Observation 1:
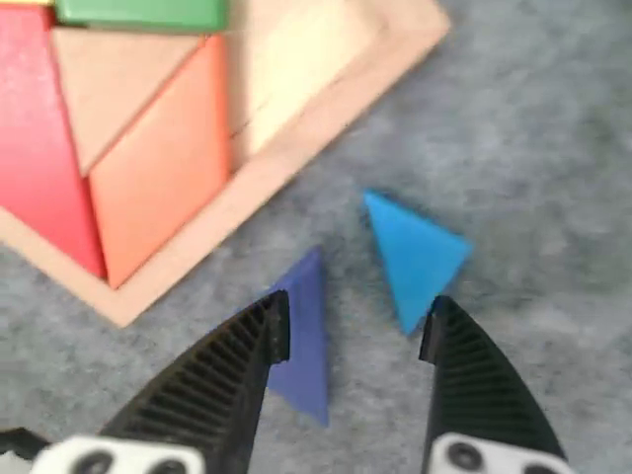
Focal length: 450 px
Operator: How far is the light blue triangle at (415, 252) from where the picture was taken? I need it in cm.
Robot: ~12.7 cm
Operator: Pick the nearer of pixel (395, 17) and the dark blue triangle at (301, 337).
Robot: pixel (395, 17)
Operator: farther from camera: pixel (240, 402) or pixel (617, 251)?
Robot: pixel (617, 251)
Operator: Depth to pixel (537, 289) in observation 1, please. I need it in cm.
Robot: ~14.1 cm
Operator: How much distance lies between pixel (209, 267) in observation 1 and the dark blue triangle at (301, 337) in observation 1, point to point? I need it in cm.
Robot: ~3.5 cm
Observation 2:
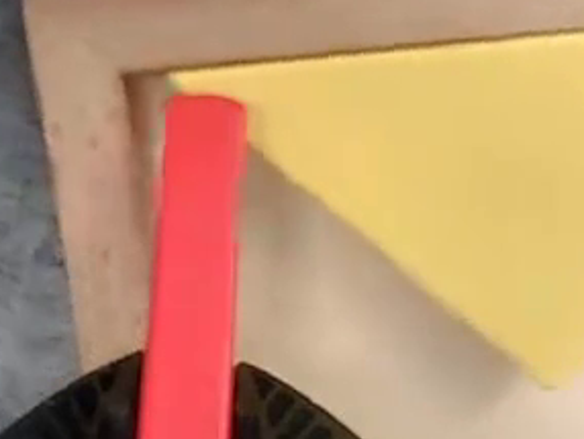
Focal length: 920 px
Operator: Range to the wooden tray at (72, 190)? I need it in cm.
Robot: ~11.4 cm
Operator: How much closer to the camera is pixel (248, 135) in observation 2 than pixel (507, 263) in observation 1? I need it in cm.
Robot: 2.1 cm
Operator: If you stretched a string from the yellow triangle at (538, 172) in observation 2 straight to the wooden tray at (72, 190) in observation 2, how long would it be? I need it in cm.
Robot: ~6.1 cm
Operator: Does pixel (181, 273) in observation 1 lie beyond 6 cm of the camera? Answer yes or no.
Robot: yes
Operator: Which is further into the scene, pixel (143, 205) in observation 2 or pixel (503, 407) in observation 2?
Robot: pixel (503, 407) in observation 2
